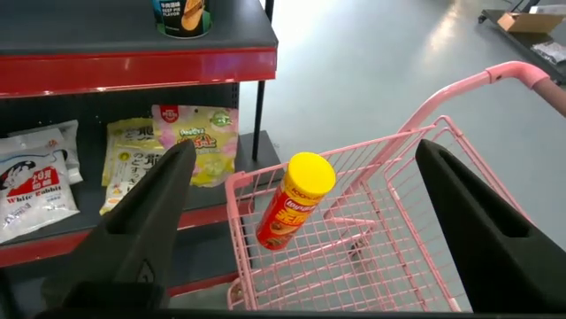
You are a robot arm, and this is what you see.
[request] Could you estimate how far point column 20, row 106 is from the camera?
A. 665 mm B. 1768 mm C. 1084 mm
[reply] A
[request] Could you estimate how far the pink cart @ column 495, row 75 is from the camera?
A. 323 mm B. 524 mm
[reply] B
[request] Could you estimate how far point column 57, row 219 is from the camera?
A. 78 mm B. 302 mm C. 153 mm D. 596 mm
[reply] D
[request] Could you estimate how far point column 389, row 39 is from the camera?
A. 4388 mm B. 2252 mm
[reply] B
[request] Could you estimate how far point column 256, row 58 is from the camera?
A. 351 mm B. 698 mm C. 1388 mm
[reply] A
[request] Could you estimate how far point column 273, row 93 is from the camera?
A. 2934 mm B. 8781 mm C. 5076 mm D. 1696 mm
[reply] D
[request] How far is the pink cart @ column 495, row 75 to point column 29, row 137?
A. 951 mm B. 4160 mm C. 1555 mm D. 2543 mm
[reply] A
[request] Depth reading at point column 29, row 137?
A. 633 mm B. 960 mm C. 1456 mm D. 417 mm
[reply] A
